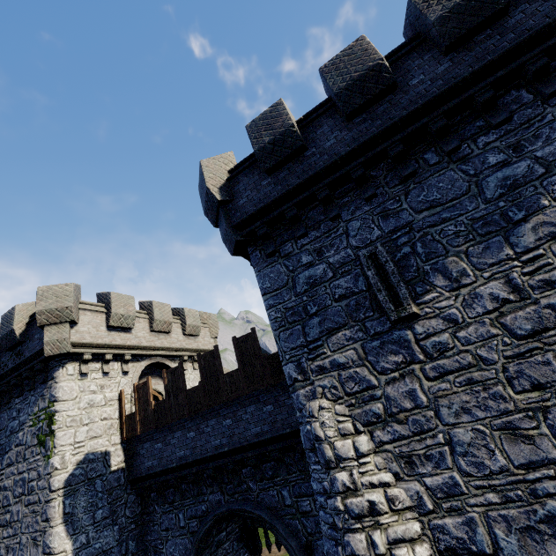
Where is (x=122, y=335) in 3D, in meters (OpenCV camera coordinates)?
(-8.06, 2.96, 14.61)

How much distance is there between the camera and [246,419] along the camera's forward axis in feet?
33.9

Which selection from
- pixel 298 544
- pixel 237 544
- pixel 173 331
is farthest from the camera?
pixel 173 331

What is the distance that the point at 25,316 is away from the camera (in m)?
13.3

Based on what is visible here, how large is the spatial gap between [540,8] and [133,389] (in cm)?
1784

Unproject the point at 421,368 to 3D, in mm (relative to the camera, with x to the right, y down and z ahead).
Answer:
(2937, 1849, 5768)

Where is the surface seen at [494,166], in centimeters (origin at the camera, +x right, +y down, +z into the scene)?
(465, -241, 608)

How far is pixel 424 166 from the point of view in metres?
6.78

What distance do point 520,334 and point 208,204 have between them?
860 cm

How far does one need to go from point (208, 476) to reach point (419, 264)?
10.7 m

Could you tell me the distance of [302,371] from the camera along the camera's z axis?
6924 millimetres

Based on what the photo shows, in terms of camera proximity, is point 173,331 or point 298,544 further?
point 173,331

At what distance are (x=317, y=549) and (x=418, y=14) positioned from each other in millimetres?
15020

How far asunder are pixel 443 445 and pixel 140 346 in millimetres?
14462

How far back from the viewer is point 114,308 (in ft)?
46.8

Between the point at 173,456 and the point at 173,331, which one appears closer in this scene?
the point at 173,456

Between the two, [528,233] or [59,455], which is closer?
[528,233]

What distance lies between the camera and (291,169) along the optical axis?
806 centimetres

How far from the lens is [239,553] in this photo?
40.9 ft

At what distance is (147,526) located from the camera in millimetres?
11751

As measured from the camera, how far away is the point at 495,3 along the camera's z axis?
6128 mm

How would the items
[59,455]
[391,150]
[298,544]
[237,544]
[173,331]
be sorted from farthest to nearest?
1. [173,331]
2. [237,544]
3. [59,455]
4. [298,544]
5. [391,150]

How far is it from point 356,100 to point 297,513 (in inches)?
490
